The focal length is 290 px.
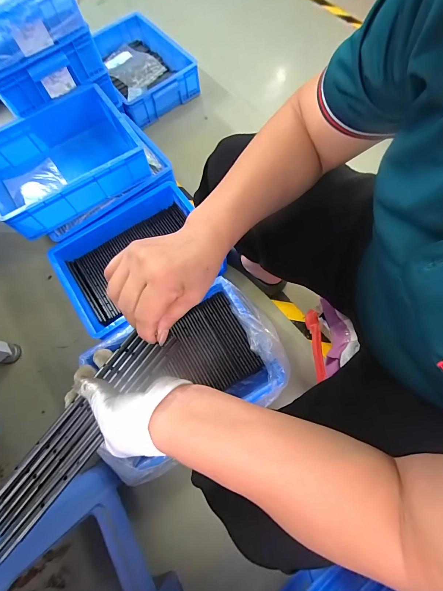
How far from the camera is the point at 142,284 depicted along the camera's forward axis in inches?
10.17

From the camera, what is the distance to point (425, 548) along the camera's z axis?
177 millimetres

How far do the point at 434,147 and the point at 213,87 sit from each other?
4.069ft

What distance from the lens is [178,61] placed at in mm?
1185

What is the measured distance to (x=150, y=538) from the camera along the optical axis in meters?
0.652

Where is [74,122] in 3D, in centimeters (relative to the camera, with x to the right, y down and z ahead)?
(-45.6, -54.1, 94.7)

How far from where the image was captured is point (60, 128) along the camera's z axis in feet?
3.080

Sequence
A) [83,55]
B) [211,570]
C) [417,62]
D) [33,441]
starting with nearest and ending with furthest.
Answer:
[417,62], [211,570], [33,441], [83,55]

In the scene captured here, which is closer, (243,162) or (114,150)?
(243,162)

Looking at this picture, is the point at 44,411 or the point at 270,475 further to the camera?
the point at 44,411

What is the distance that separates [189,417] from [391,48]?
1.068 ft

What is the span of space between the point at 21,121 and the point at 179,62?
665 mm

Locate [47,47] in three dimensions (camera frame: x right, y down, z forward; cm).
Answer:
(-47.2, -67.4, 83.3)

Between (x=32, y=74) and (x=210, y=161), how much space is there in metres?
0.775

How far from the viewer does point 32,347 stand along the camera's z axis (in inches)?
32.78

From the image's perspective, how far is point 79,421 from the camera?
0.951 ft

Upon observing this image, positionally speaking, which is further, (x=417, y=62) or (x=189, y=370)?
(x=189, y=370)

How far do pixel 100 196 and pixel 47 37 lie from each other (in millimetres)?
425

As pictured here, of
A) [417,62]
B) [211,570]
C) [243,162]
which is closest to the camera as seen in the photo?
[417,62]

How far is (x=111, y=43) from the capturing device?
1.294 metres

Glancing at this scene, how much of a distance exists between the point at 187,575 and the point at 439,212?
2.769 ft

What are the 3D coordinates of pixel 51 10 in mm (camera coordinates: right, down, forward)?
(-433, -732, 789)

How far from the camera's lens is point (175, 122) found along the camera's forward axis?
111.5 centimetres
